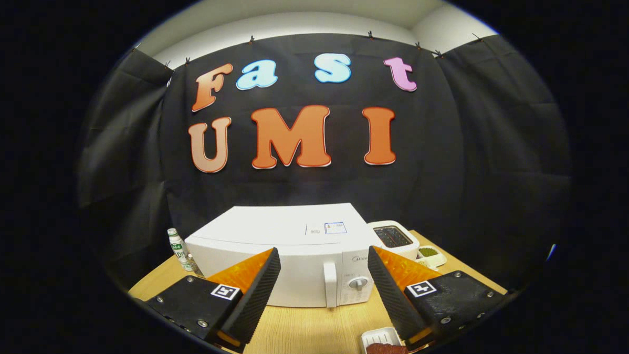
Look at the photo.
Depth to the white toaster at (395,238), please.
(A) 15.7 inches
(B) 8.3 inches
(C) 29.4 inches
(D) 4.4 inches
(A)
Ranking the white microwave at (295,251) and point (388,214) by distance from the camera, which comes out farther?
(A) the white microwave at (295,251)
(B) point (388,214)
(B)
Estimate how far from the lens the vertical door handle at (329,284) is.
(A) 10.2 inches
(B) 4.3 inches
(C) 15.9 inches
(D) 6.6 inches
(A)
Which is closest to the camera between point (401,153) and point (209,243)?
(A) point (401,153)
(B) point (209,243)
(B)
